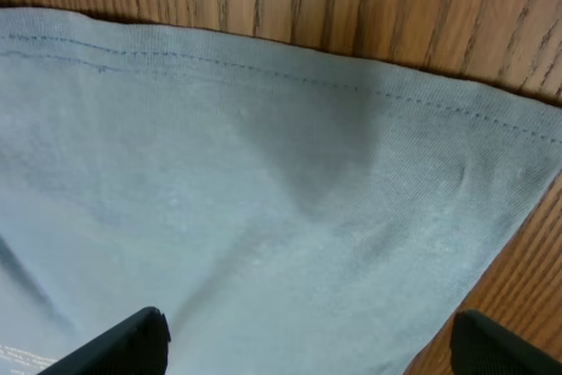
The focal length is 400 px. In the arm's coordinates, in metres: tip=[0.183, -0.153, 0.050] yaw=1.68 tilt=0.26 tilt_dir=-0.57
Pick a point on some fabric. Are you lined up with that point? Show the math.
Fabric: at (281, 191)
Spot straight below the gripper: (337, 185)
Offset right in the picture ≈ -0.021 m
Offset up in the picture ≈ -0.006 m
Picture right, in the arm's axes = (cos(yaw), sin(yaw)) = (cos(1.68), sin(1.68)) = (-0.109, 0.994)
Picture up, in the arm's axes = (-sin(yaw), cos(yaw)) = (-0.994, -0.109)
Move = offset right × picture right + offset up × picture up = -0.021 × (-0.109, 0.994) + (-0.006) × (-0.994, -0.109) = (0.008, -0.020) m
Goal = tip + move = (0.183, -0.153) + (0.008, -0.020) = (0.191, -0.173) m
Length of the move = √(0.008² + (-0.020)²) = 0.022 m
Lined up (within 0.02 m)? 0.022 ≥ 0.02, so no
